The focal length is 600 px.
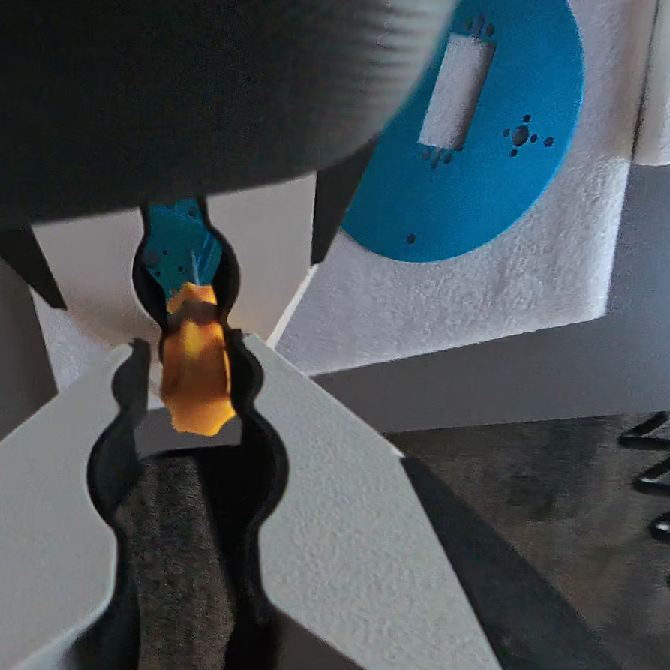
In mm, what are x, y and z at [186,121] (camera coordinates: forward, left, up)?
(39, 10, 13)

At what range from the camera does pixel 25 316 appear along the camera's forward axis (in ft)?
0.816

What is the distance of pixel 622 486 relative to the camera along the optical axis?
1488 mm

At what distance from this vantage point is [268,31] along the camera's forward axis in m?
0.037

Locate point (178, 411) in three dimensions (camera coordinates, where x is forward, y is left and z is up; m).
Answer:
(0.132, 0.036, -0.017)

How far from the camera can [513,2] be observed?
10.93 inches

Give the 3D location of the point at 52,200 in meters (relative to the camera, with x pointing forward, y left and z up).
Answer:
(0.040, 0.020, 0.009)

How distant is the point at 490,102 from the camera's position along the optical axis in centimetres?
29.0

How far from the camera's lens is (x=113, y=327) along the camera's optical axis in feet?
0.496

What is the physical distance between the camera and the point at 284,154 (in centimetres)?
4.4

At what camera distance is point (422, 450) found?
4.165 feet

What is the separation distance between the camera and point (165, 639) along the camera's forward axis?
1.243 meters
